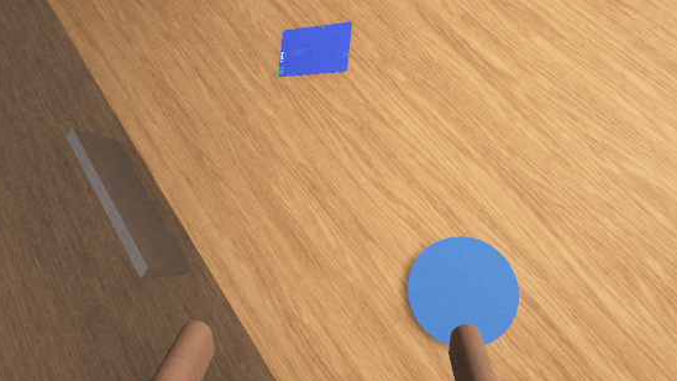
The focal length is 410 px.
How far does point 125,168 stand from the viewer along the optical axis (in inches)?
75.45

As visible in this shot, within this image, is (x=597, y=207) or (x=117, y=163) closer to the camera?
(x=597, y=207)

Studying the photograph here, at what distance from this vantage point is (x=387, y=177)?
1.294 feet

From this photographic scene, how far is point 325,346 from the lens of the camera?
0.398 m

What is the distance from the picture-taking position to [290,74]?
46.1cm

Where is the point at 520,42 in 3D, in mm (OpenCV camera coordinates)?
(160, -129, 357)

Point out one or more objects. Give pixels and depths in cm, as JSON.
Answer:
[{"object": "card", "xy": [315, 50], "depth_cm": 45.1}, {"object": "coaster", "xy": [463, 288], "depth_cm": 34.5}]

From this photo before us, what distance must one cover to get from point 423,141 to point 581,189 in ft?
0.455

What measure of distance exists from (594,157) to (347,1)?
0.287 meters

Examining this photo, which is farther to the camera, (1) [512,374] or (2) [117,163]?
(2) [117,163]

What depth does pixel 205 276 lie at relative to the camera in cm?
169.6

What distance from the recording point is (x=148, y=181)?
1.915m

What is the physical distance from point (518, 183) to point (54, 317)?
2398 millimetres

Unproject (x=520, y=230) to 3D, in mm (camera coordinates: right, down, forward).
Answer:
(152, 34, 335)

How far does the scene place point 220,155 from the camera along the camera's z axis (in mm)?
490

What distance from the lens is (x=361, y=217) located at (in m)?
0.401

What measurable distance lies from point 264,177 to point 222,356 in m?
1.371
